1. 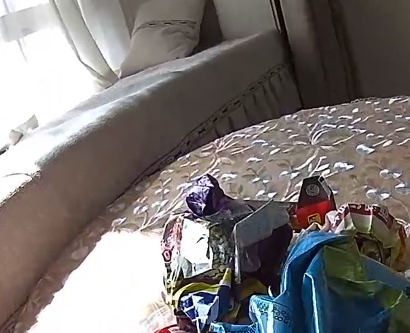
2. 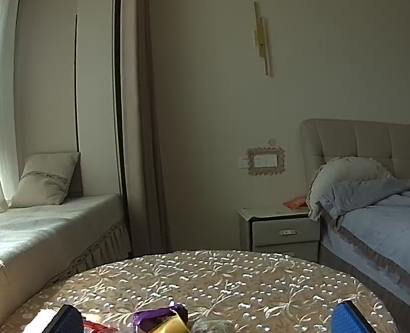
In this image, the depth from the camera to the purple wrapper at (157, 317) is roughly 41 cm.
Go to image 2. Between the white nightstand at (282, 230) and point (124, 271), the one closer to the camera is point (124, 271).
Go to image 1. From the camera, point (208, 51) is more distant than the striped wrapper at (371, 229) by 104 cm.
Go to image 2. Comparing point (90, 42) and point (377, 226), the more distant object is point (90, 42).
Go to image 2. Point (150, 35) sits 210 cm from the camera.
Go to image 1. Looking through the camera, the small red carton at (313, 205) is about 25 cm away.
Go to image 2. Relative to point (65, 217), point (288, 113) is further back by 115 cm.
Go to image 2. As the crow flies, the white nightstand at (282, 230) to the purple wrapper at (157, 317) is 150 cm.
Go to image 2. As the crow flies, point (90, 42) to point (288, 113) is 144 cm.
